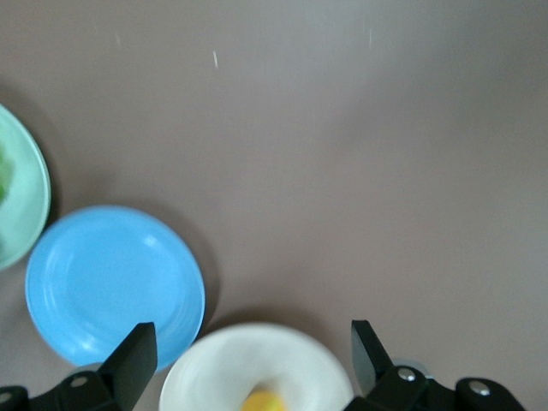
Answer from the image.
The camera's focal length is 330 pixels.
How much higher or lower than the tool line is the green plate at pixel (26, 188), as seen by the wrist camera in centimeters? -> 5.7 up
If you want to line up with the green plate at pixel (26, 188), is it a left or a right move? -> left
Say whether the blue plate at pixel (109, 270) is left of the gripper. -> Yes
